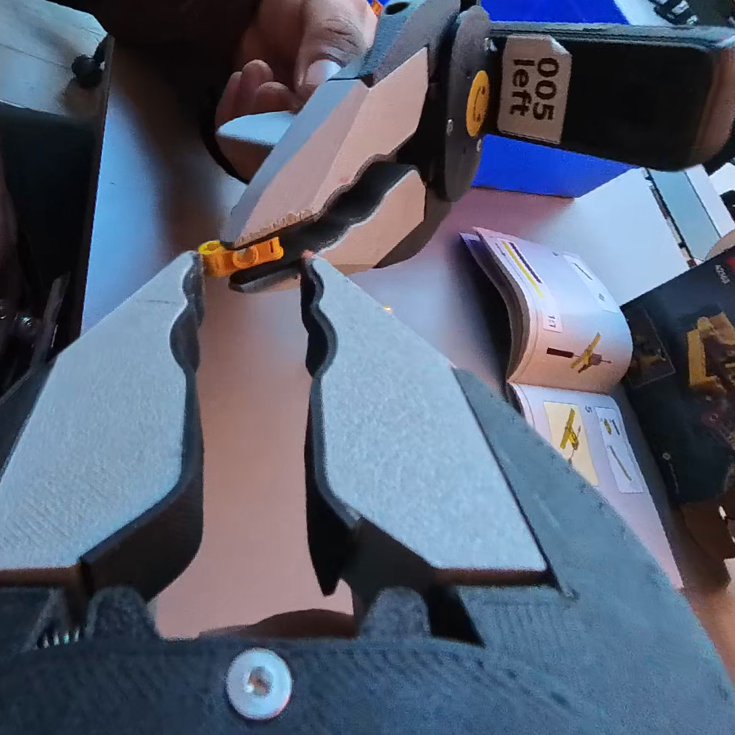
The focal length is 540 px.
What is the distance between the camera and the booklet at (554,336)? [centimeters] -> roughly 36.7 cm
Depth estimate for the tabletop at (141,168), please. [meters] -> roughly 0.257 m
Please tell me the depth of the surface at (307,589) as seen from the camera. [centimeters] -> roughly 23.4 cm
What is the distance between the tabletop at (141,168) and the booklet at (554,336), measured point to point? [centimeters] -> roughly 26.6 cm
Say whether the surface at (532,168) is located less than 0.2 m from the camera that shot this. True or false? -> false
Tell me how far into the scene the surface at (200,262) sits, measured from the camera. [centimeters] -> roughly 12.8 cm
